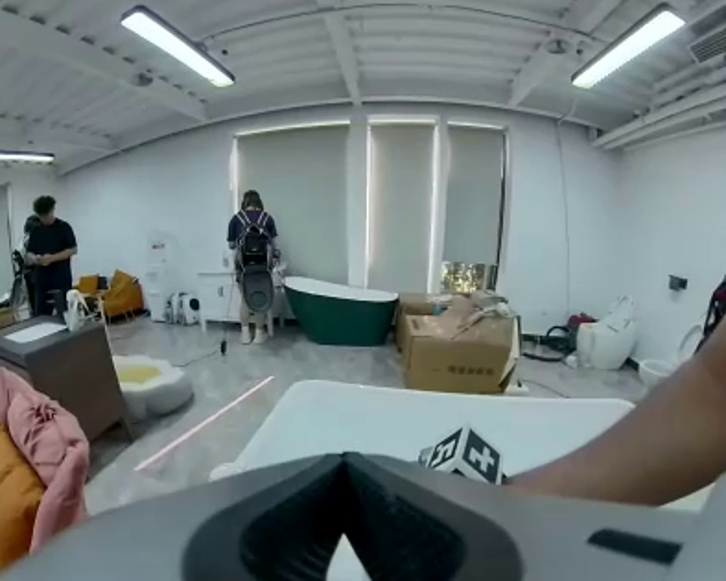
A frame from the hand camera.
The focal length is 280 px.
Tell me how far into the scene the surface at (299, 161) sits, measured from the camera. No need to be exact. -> approx. 3.0 metres
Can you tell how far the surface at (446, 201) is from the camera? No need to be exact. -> approx. 2.9 metres
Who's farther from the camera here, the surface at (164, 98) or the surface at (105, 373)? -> the surface at (164, 98)
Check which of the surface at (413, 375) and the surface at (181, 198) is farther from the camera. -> the surface at (181, 198)
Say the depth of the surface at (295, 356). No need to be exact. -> approx. 2.4 metres
